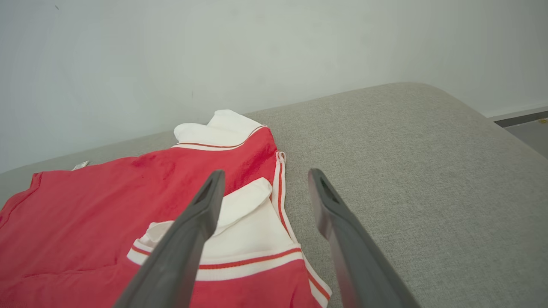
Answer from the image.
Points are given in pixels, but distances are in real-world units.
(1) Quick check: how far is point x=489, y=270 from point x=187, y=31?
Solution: 58.4 cm
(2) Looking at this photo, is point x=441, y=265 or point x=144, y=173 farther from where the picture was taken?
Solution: point x=144, y=173
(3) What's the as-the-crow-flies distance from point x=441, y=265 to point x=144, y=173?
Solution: 35.3 cm
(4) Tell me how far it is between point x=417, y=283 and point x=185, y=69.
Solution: 56.1 cm
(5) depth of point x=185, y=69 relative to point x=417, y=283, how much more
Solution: 33.4 cm
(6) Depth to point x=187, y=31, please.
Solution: 43.7 cm
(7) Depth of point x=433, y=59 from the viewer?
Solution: 50.8 cm
